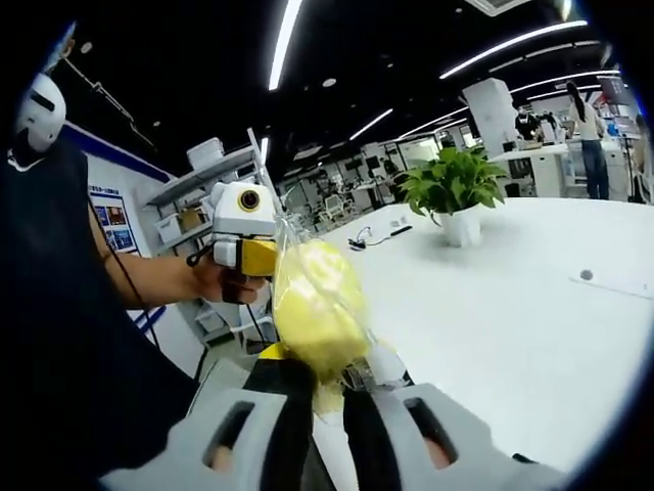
The distance from the camera to the bagged yellow block near column 312, row 301 is 0.08 m.
The estimated depth of pixel column 217, row 161 from the camera is 1.84 m.
Given pixel column 182, row 313 and pixel column 366, row 177, the farther one from the lens is pixel column 366, row 177.
Between pixel column 469, row 247 and pixel column 304, row 346, the greater distance from the camera belongs to pixel column 469, row 247.
Pixel column 460, row 95 sits 3.80 m from the camera.
The camera is separated from pixel column 346, row 179 by 5.84 m.
